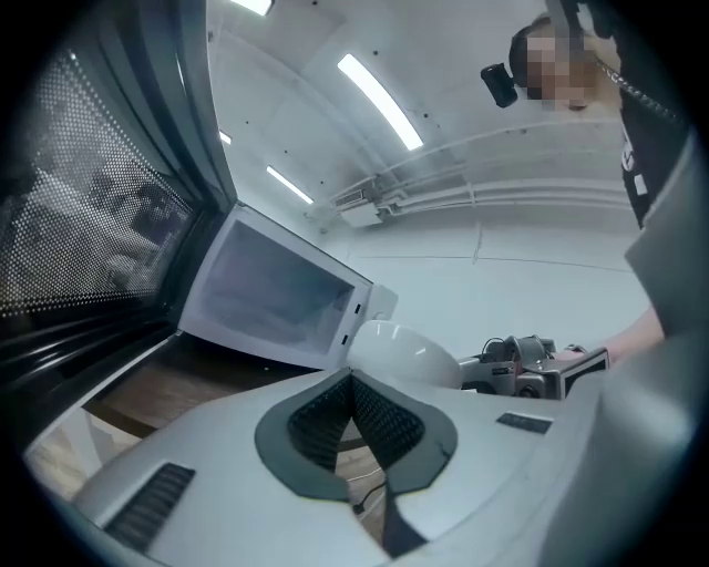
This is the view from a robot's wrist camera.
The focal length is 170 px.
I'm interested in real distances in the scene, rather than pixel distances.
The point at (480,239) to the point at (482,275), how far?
About 0.537 metres.
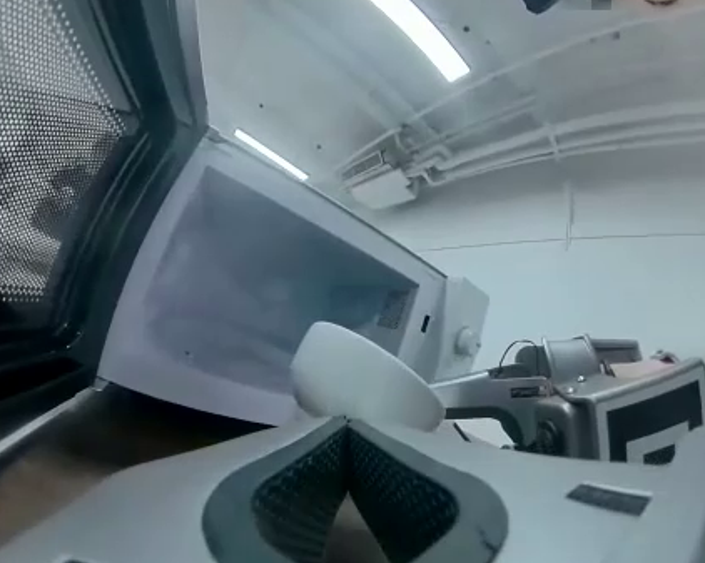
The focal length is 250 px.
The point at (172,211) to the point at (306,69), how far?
About 3.256 metres.
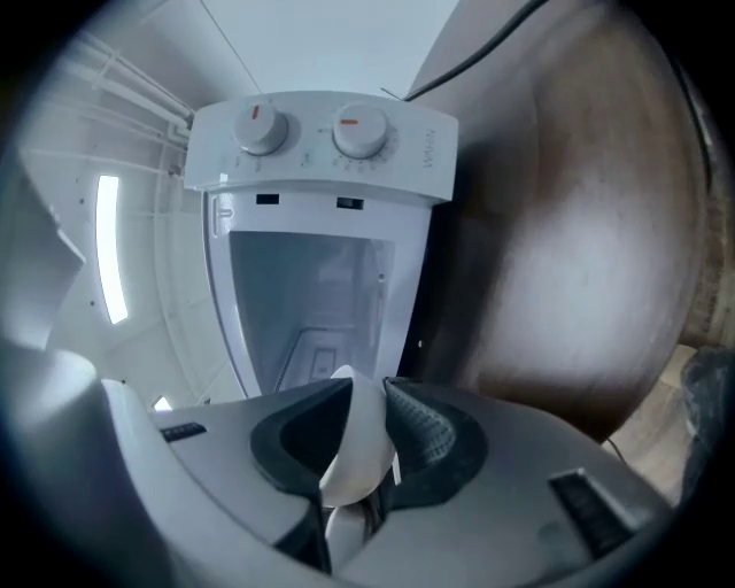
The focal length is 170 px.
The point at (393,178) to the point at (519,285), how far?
About 0.114 metres.
